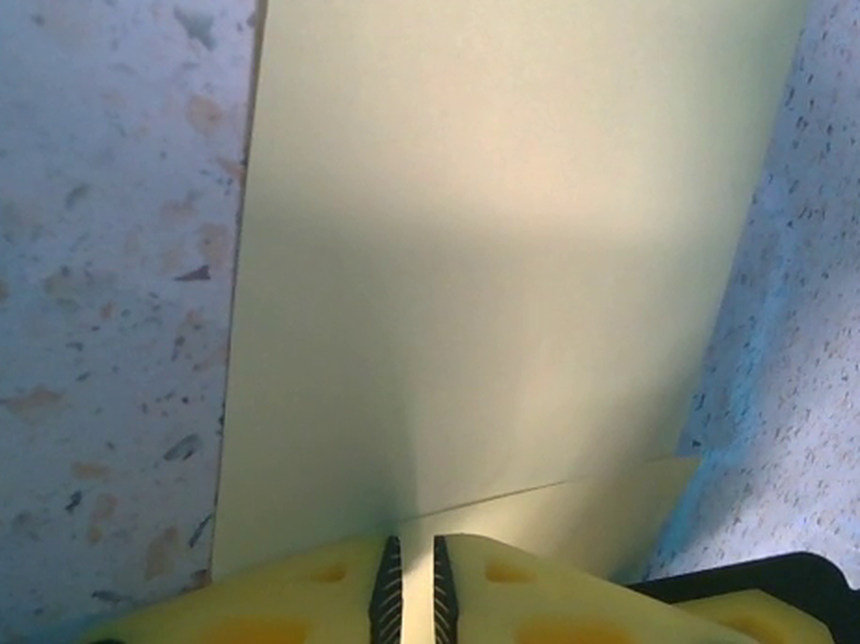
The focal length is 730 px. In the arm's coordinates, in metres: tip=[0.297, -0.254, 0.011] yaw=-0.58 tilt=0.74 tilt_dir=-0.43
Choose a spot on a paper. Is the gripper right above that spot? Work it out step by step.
Paper: pixel (525, 60)
Going straight down, the gripper lands at: (398, 554)
Error right in the picture ≈ 0.019 m
Error up in the picture ≈ 0.061 m
Picture right, in the arm's axes = (cos(yaw), sin(yaw)) = (cos(-0.58), sin(-0.58)) = (0.836, -0.548)
Picture up, in the arm's axes = (-sin(yaw), cos(yaw)) = (0.548, 0.836)
Move = error right × picture right + error up × picture up = 0.019 × (0.836, -0.548) + 0.061 × (0.548, 0.836) = (0.049, 0.041) m
New position = tip + move = (0.297, -0.254) + (0.049, 0.041) = (0.346, -0.213) m
Distance to move = √(0.049² + 0.041²) = 0.064 m
Lined up (within 0.02 m)? 0.064 ≥ 0.02, so no
